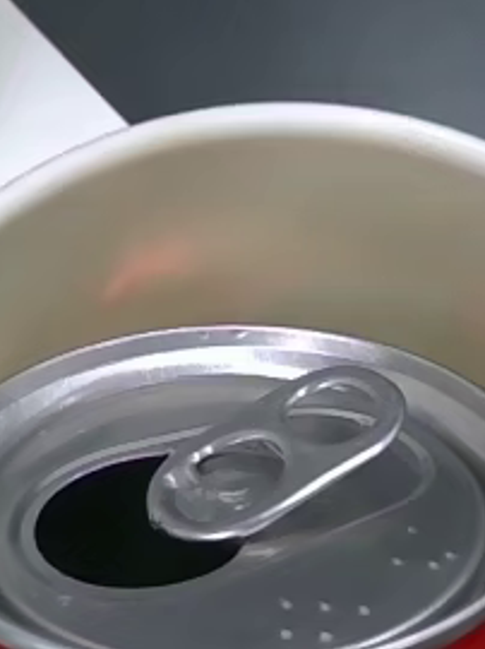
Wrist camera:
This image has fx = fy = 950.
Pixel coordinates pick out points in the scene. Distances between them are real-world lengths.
The segment joining the spot at pixel (183, 56) and the spot at pixel (402, 85) has a length of 247 mm.
When the spot at pixel (13, 10) and the spot at pixel (402, 85) are compared by distance to the camera, the closer is the spot at pixel (13, 10).
The spot at pixel (284, 126) sits 185 mm from the camera.
Along the camera's viewing axis, the spot at pixel (183, 56) is 1123 mm out.
Going straight from the spot at pixel (13, 10) to the spot at pixel (397, 224) covers 299 mm.
The depth of the spot at pixel (462, 34) exceeds that of the spot at pixel (397, 224) by 927 mm.
